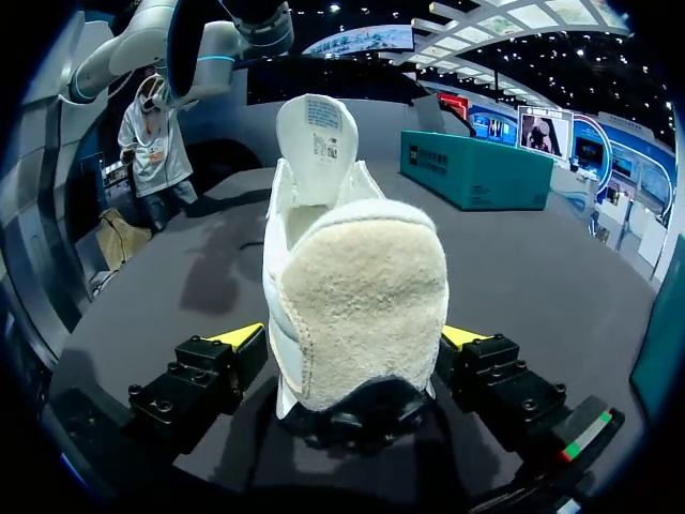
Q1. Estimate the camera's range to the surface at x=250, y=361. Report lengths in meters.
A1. It's about 0.086 meters away.

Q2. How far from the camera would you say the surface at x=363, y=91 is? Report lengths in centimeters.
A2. I'd estimate 215.2 centimeters.

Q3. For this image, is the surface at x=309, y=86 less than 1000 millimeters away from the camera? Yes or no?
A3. no

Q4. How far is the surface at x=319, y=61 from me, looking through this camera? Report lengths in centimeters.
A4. I'd estimate 192.6 centimeters.

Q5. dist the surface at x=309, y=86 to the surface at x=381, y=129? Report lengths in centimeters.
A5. roughly 96.5 centimeters

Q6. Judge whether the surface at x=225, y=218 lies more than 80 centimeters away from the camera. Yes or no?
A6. no

